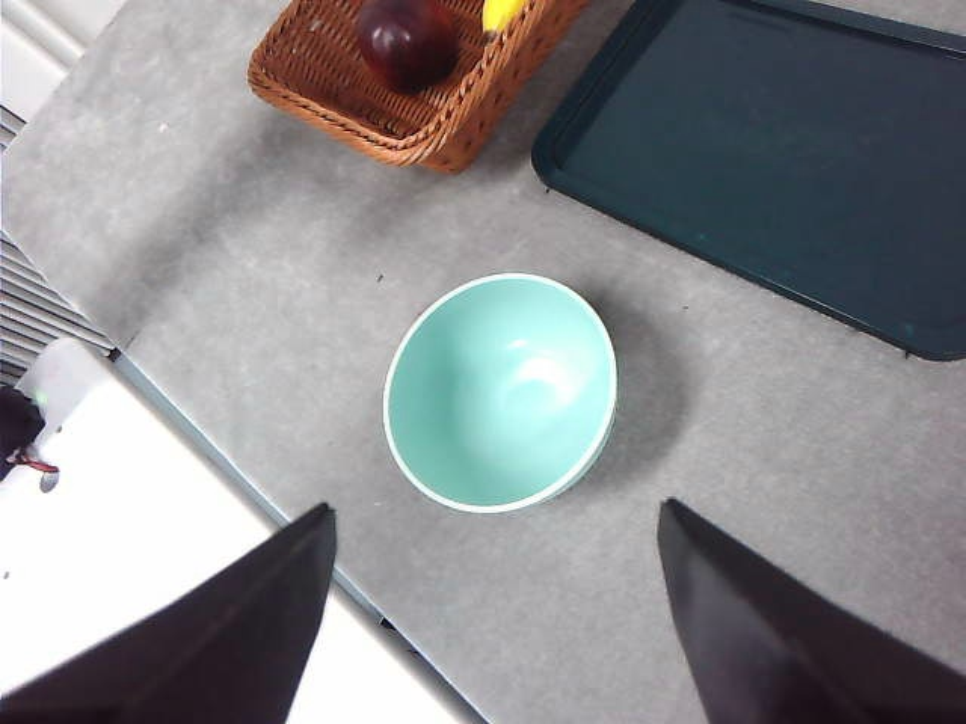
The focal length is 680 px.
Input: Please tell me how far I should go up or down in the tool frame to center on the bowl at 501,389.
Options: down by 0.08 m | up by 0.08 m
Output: down by 0.08 m
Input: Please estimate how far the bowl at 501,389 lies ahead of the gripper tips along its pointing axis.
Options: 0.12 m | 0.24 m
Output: 0.24 m
